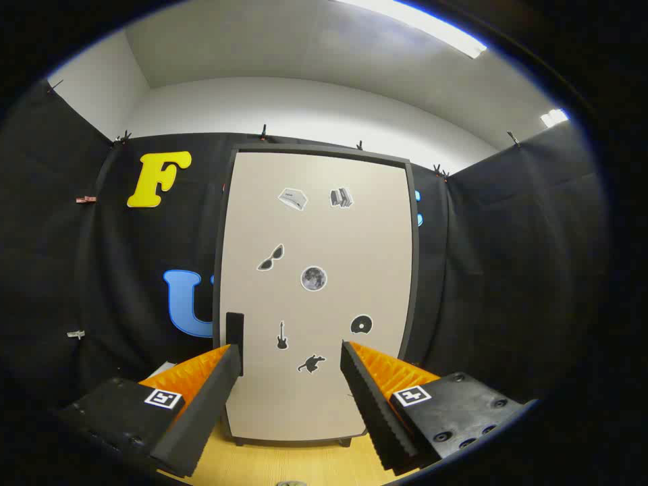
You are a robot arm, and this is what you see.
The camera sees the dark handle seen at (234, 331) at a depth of 31cm.
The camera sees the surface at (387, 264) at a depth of 36cm.
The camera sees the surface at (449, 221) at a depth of 103cm.
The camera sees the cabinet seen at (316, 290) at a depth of 34cm.
